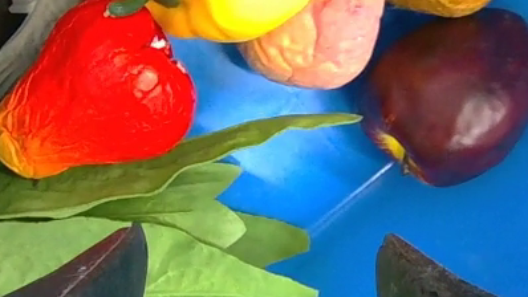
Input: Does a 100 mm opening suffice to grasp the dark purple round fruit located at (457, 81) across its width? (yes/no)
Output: Yes
